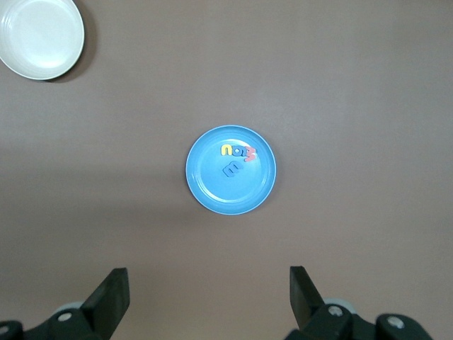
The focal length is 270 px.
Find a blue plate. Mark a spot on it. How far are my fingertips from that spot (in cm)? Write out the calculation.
Where the fingertips would meet: pixel (209, 270), depth ≈ 16.4 cm
Blue plate: pixel (230, 166), depth ≈ 61.7 cm
Forward = object depth - fingertip depth = 61.7 - 16.4 = 45.3 cm
Right of the fingertips ≈ 1.6 cm
Down from the fingertips ≈ -7.1 cm
Straight-line distance = sqrt(forward^2 + right^2 + down^2) = sqrt(45.3^2 + 1.6^2 + (-7.1)^2) = 45.9 cm
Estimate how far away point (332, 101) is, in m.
0.603
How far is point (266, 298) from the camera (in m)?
0.651
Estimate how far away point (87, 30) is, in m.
0.594
